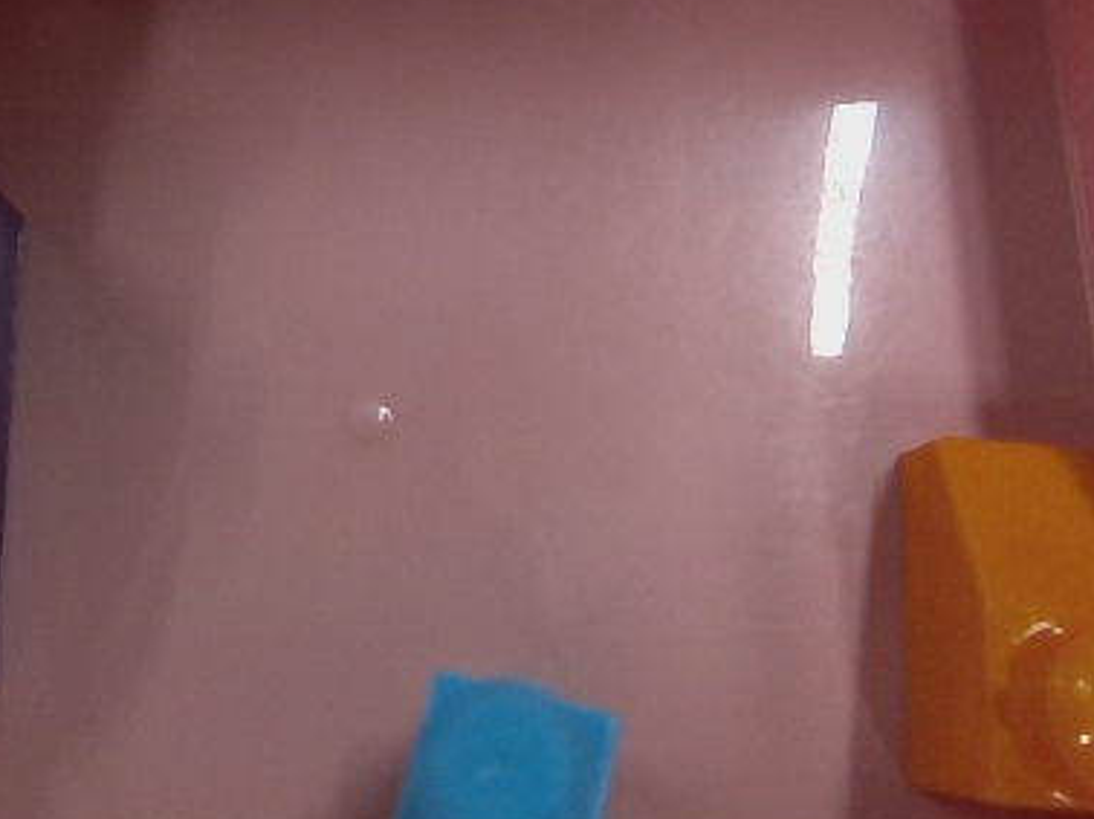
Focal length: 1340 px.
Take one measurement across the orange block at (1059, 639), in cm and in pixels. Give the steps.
Physical size: about 6.5 cm
Edges: (1055, 450), (1063, 809)
Size in pixels = sqrt((1063 - 1055)^2 + (809 - 450)^2) = 359 px
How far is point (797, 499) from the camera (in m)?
0.266
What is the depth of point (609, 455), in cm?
26.8
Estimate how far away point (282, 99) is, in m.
0.291
